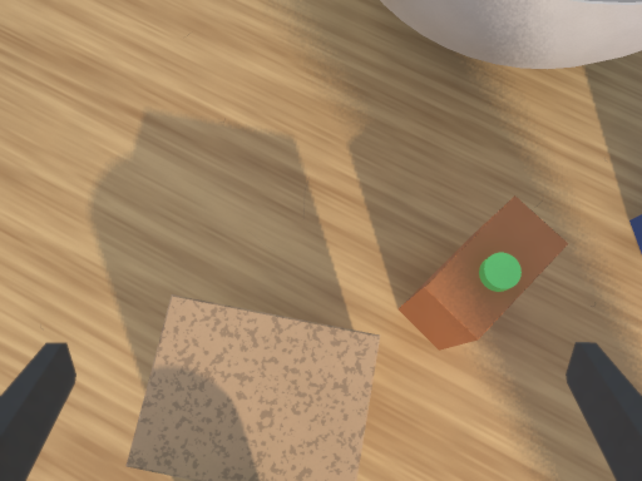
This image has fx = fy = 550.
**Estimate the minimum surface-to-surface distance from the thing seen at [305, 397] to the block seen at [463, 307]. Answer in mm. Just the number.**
32

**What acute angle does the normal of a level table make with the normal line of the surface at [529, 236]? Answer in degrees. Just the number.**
0

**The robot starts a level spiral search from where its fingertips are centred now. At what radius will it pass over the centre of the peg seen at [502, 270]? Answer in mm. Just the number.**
90

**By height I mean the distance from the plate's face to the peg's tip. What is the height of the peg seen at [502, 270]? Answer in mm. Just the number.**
7

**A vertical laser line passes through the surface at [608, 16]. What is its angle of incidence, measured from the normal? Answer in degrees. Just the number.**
89

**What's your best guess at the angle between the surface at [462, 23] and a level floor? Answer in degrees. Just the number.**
81

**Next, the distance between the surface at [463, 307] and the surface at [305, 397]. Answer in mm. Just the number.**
80

